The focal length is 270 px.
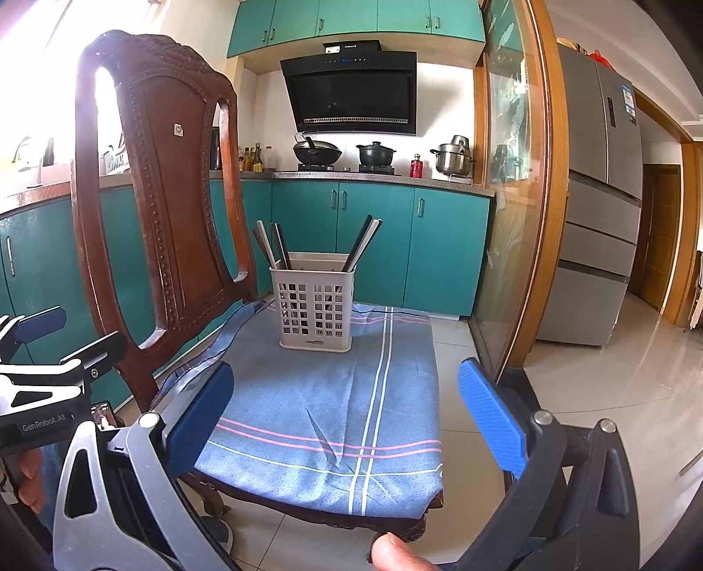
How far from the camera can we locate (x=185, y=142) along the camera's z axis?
0.369 meters

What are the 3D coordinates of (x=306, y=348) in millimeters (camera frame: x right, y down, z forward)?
(-76, 119, 491)

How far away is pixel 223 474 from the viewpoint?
0.751 feet

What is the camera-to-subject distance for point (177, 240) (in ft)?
1.222

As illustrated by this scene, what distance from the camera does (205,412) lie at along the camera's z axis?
77mm

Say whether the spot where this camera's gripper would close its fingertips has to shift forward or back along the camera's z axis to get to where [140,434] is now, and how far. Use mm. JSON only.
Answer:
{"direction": "back", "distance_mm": 78}

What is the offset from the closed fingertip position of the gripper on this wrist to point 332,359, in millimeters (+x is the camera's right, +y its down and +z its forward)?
(-28, 96, 334)

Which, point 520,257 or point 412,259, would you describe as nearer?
point 520,257

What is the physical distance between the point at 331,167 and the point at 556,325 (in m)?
1.662

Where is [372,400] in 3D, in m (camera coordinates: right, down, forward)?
(0.036, 0.167, 0.364)

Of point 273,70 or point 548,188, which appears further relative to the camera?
point 273,70

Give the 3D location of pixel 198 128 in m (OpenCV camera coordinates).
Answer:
(-0.286, -0.300, 0.397)

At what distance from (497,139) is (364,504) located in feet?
5.570

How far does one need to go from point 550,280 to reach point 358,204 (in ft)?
3.455

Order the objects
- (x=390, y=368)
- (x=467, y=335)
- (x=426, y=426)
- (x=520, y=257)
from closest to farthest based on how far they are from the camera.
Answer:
(x=426, y=426)
(x=390, y=368)
(x=520, y=257)
(x=467, y=335)

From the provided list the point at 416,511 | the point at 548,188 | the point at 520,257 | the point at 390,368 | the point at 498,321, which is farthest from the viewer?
the point at 498,321

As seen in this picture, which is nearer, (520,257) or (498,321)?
(520,257)

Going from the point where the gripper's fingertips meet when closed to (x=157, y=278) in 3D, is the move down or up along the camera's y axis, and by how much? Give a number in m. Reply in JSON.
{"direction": "up", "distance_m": 0.046}

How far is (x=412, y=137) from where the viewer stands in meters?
1.694

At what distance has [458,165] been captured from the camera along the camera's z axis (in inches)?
61.10

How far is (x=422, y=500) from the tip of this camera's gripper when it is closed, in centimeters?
20.7

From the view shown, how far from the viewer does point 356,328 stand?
56.0 centimetres

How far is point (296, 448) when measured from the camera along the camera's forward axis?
0.920ft

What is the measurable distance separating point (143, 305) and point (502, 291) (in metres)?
1.454

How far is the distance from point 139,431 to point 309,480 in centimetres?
24.9

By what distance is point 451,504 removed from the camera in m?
0.525

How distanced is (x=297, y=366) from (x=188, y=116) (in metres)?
0.501
